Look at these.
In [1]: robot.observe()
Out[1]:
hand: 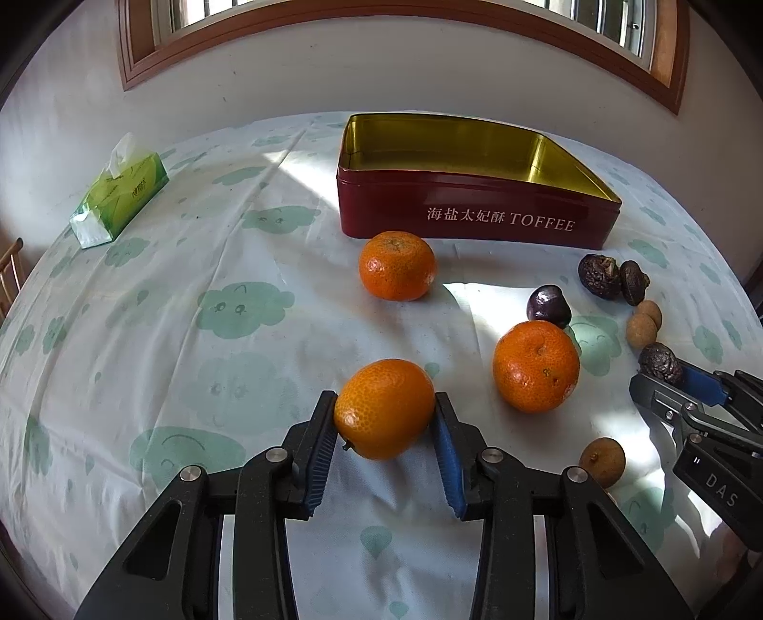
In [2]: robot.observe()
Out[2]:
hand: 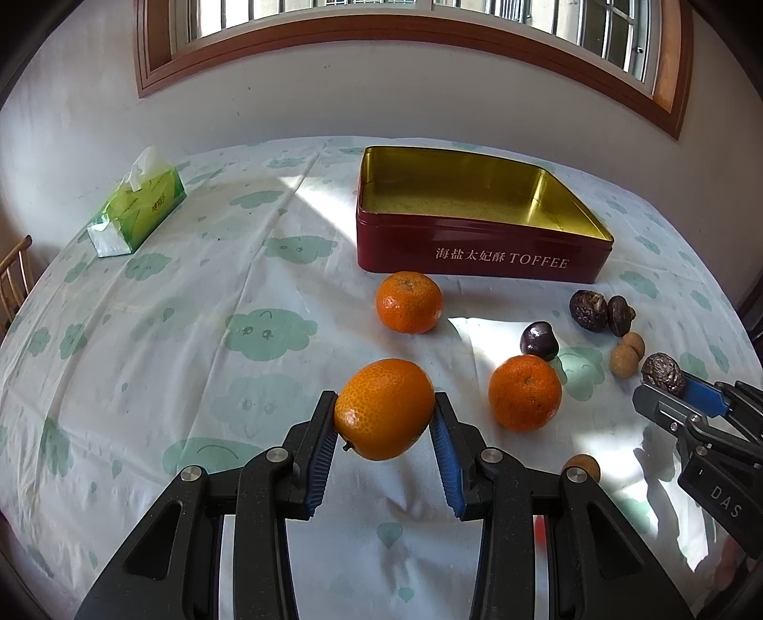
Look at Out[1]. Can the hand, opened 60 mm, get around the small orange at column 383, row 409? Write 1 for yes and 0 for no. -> 1
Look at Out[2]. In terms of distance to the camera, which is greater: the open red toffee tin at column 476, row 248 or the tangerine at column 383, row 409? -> The open red toffee tin is the more distant one.
